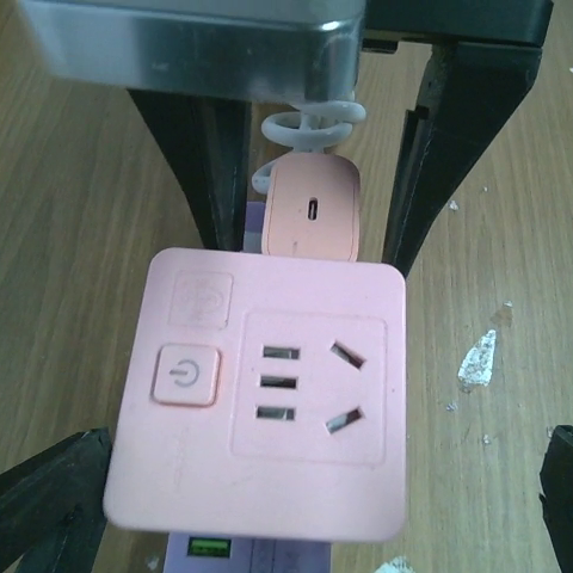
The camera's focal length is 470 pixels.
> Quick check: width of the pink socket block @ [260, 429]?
roughly 2.3 in
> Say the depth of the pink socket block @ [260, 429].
roughly 3.7 in
